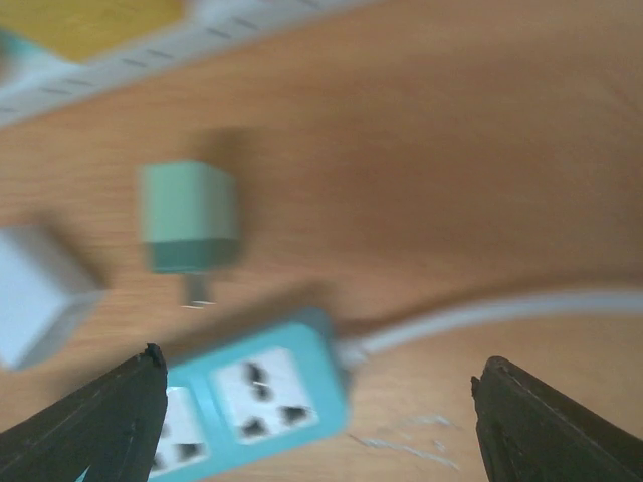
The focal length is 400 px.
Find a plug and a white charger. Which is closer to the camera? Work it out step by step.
Plug: pixel (191, 231), depth ~ 15.2 cm
White charger: pixel (50, 295), depth ~ 17.5 cm
Depths: 15.2 < 17.5
Closer: plug
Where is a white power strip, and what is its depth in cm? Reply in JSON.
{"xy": [41, 82], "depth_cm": 17.8}
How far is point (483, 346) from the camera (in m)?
0.18
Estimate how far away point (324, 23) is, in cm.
18.6
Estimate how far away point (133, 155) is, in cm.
19.9
